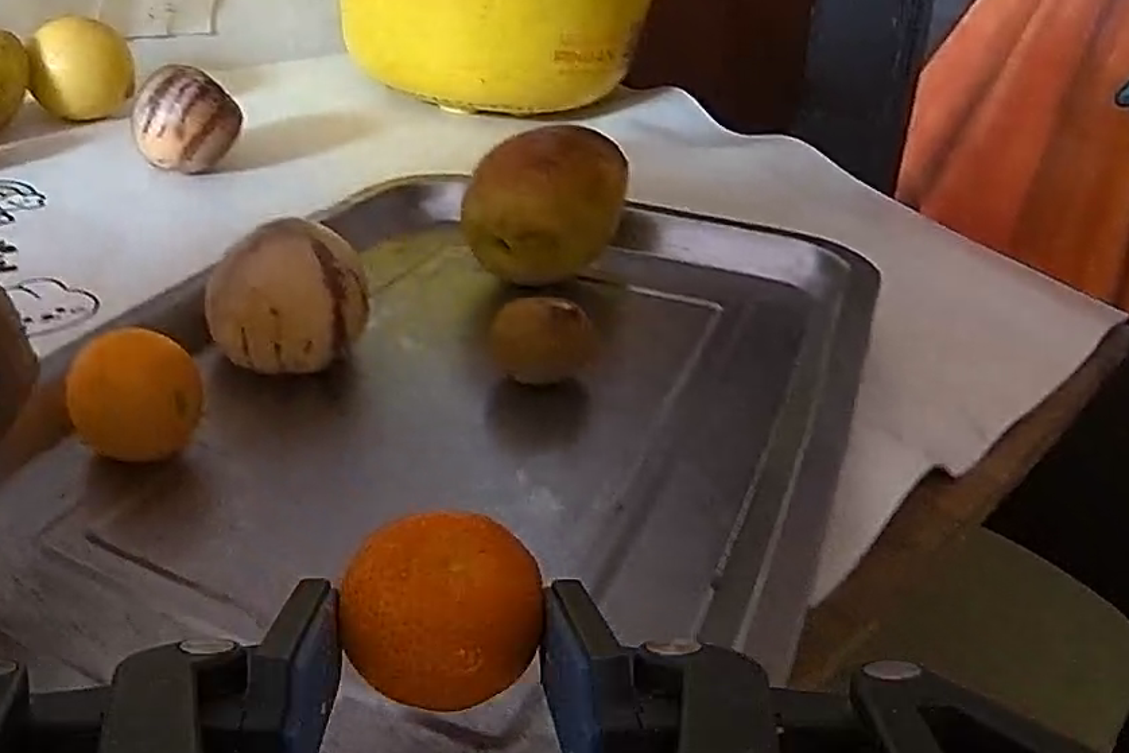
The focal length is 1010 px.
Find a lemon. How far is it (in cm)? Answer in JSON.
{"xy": [81, 65], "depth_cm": 46.6}
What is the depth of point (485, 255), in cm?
33.3
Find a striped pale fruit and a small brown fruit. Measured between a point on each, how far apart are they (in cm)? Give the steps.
Striped pale fruit: at (286, 294), depth ≈ 26.9 cm
Small brown fruit: at (540, 334), depth ≈ 27.7 cm
Offset across the image ≈ 7.0 cm
Depth offset = 27.7 - 26.9 = 0.8 cm
Straight-line distance = √(offset across the image² + depth offset²) = √(7.0² + 0.8²) = 7.0 cm
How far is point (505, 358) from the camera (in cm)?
28.1
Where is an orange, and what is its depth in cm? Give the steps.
Location: (439, 608)
Edge pixels: (442, 511), (442, 713)
Size in pixels = 713 - 511 = 202 px
Actual size ≈ 2.8 cm
Depth = focal length · actual size / size in pixels = 1010 · 2.8 / 202 = 14.0 cm
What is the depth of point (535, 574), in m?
0.136
